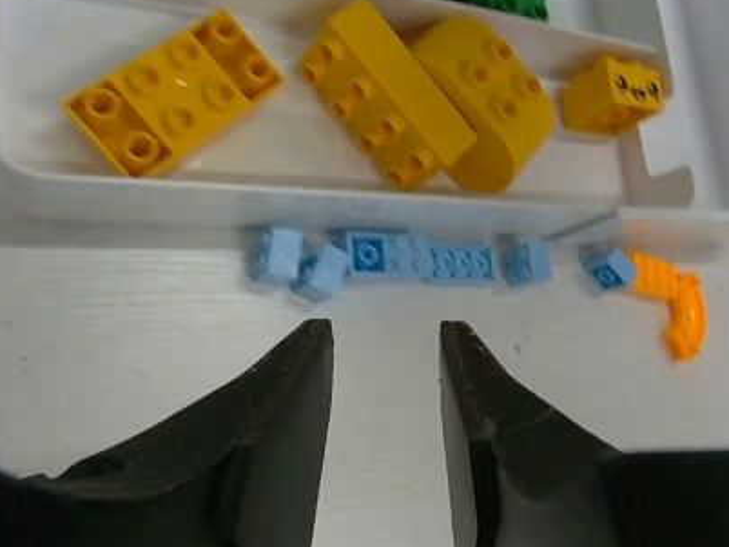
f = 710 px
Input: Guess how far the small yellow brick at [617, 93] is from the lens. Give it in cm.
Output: about 28.8 cm
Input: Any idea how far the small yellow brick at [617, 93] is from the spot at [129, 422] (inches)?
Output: about 8.8 in
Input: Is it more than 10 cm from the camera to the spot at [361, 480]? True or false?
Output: true
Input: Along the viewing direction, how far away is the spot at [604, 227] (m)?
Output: about 0.279 m
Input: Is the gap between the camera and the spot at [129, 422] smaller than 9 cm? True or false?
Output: false
